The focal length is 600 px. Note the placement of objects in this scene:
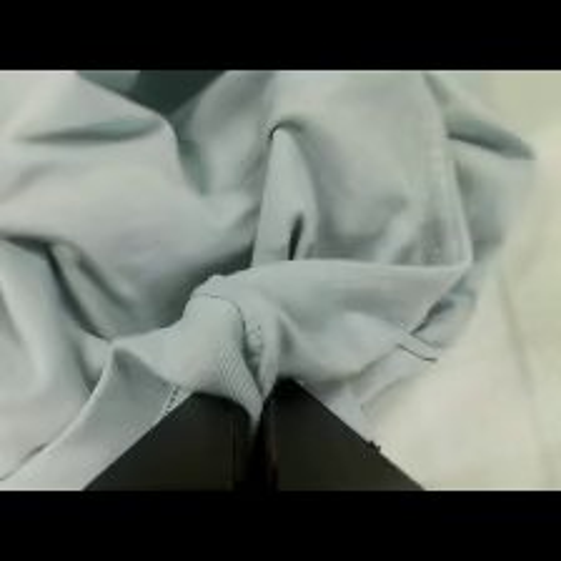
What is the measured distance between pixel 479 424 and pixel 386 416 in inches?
1.44

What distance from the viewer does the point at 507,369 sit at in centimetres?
23.4

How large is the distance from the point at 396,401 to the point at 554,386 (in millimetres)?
61

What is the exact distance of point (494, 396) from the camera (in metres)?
0.235

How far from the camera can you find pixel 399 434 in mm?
238

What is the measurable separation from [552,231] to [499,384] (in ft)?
0.203

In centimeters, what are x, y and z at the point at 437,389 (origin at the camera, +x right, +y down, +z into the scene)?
(6.9, 3.9, 23.6)

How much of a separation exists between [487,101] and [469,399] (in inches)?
4.50

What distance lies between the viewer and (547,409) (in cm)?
23.5

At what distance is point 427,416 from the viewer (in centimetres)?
23.7

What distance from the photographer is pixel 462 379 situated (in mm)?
235

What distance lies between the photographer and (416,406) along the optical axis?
23.7cm

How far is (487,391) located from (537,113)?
107mm

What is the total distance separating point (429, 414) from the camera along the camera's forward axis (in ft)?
0.778

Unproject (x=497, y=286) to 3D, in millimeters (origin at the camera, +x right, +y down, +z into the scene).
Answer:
(91, -1, 231)

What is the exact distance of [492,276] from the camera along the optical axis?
231 millimetres

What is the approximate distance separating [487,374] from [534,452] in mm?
37

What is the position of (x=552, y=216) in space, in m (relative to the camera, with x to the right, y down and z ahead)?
(0.110, -0.028, 0.227)
